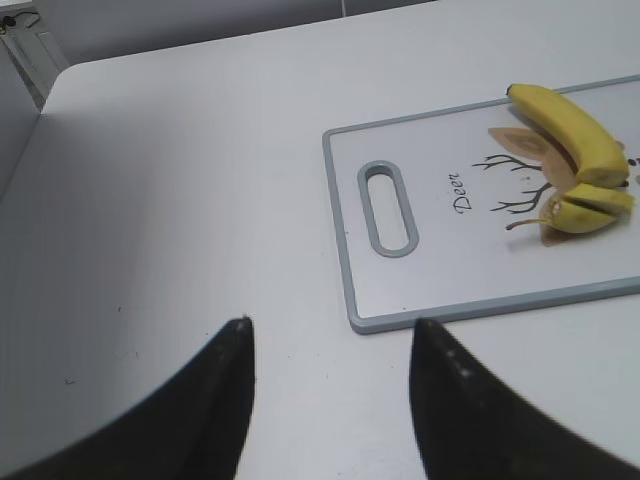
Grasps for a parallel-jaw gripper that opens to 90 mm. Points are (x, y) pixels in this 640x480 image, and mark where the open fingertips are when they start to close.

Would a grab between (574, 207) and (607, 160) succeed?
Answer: No

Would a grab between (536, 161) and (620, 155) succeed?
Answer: Yes

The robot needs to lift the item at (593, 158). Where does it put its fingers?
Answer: [[530, 161], [630, 159]]

